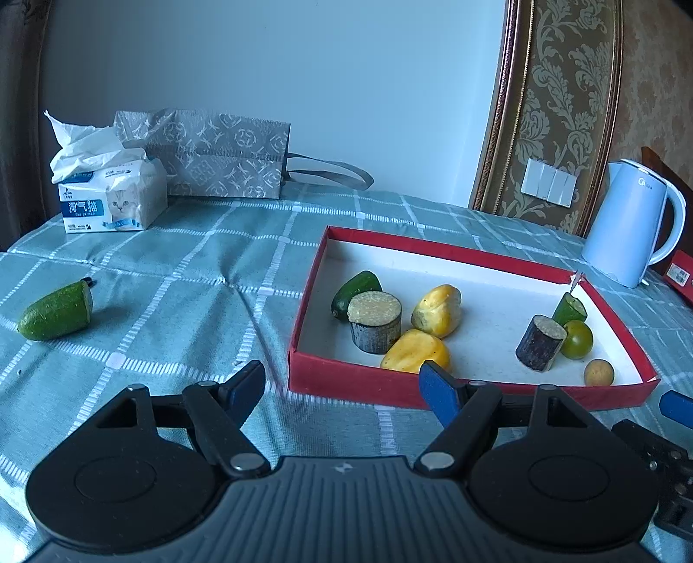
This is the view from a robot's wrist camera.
Does pixel x=345, y=365 or pixel x=227, y=79 sit farther from the camera?
Answer: pixel x=227, y=79
Tell me the distance between pixel x=119, y=281 and pixel x=227, y=79.
Answer: 58.4 cm
Checking: how far is pixel x=119, y=281 from my camera right now?
Answer: 24.2 cm
What distance separates pixel x=455, y=30 from the camera?
Answer: 52.5 cm
How far apart, point to point, are pixel x=412, y=147 and pixel x=455, y=30?
Answer: 31.7 cm
Pixel x=583, y=241 to pixel x=345, y=365, how far?
Answer: 75.4 cm
What is the distance between the camera and pixel x=412, y=147?
Answer: 67.6 cm
